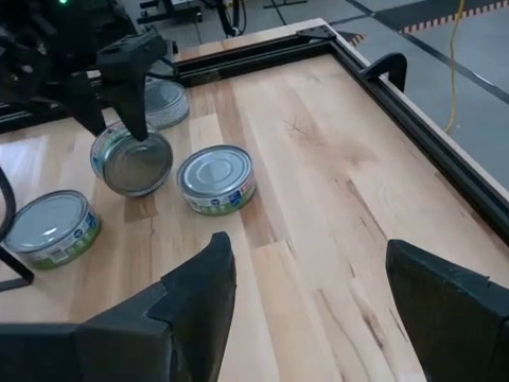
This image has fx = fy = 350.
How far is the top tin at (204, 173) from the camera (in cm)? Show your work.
Actual size ≈ 8.1 cm
Edge pixels: (179, 179), (250, 163)
Apparent size = sqrt((250 - 179)^2 + (179 - 163)^2) = 73 px
Depth = focal length * actual size / apparent size = 350 * 8.1 / 73 = 38.8 cm
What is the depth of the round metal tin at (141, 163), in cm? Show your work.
Actual size ≈ 8.7 cm
Edge pixels: (91, 151), (169, 170)
Apparent size = sqrt((169 - 91)^2 + (170 - 151)^2) = 80 px
Depth = focal length * actual size / apparent size = 350 * 8.7 / 80 = 38.1 cm
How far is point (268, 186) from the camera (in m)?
0.403
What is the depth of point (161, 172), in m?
0.418
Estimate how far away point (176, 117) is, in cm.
51.7
